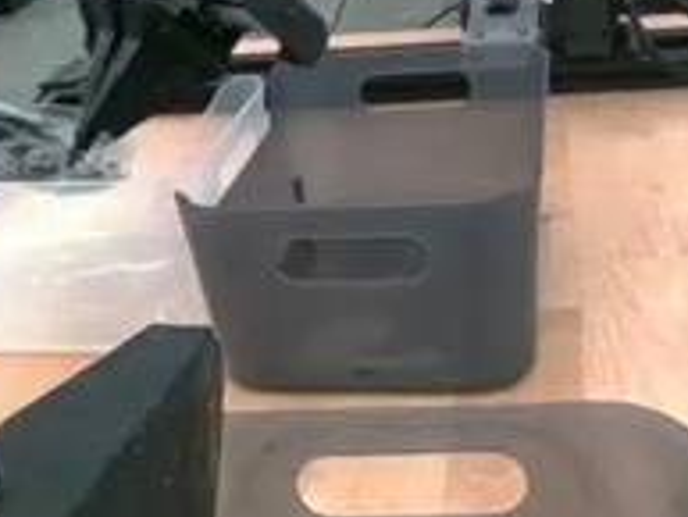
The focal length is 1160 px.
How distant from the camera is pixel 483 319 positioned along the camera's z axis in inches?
17.25

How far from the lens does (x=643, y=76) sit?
746 mm

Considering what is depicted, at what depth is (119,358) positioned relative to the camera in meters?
0.094

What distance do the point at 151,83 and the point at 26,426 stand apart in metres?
0.471

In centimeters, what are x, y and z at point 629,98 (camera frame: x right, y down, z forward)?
(18.2, -10.3, 72.9)

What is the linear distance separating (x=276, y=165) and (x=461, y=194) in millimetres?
101

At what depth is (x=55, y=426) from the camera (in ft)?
0.264

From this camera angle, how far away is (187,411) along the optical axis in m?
0.091

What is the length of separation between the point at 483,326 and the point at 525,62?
21.5 cm

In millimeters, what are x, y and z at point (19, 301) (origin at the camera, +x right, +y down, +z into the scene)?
(-144, 18, 517)

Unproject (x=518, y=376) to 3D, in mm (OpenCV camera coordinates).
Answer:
(68, 45, 458)

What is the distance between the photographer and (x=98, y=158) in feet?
1.792

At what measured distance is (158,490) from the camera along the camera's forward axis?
0.085m

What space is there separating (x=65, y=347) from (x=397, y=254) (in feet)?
0.583

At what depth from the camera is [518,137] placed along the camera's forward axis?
0.595 m

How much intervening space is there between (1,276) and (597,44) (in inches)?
16.74

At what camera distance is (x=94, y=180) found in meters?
0.532
